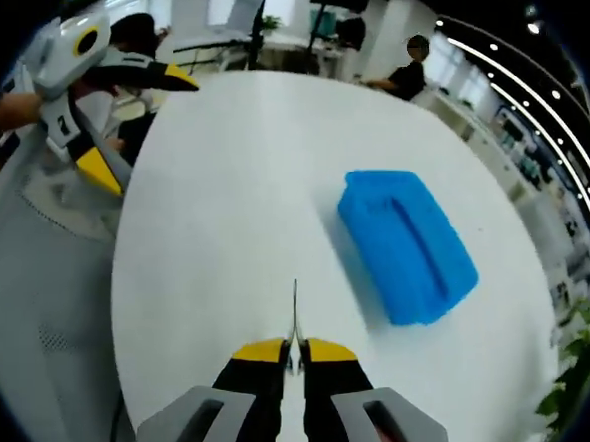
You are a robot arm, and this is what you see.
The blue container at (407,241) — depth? Approx. 24.7 cm
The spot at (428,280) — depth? Approx. 21.9 cm
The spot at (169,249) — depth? Approx. 18.1 cm
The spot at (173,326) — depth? Approx. 14.1 cm
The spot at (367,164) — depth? Approx. 33.4 cm
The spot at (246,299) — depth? Approx. 17.1 cm
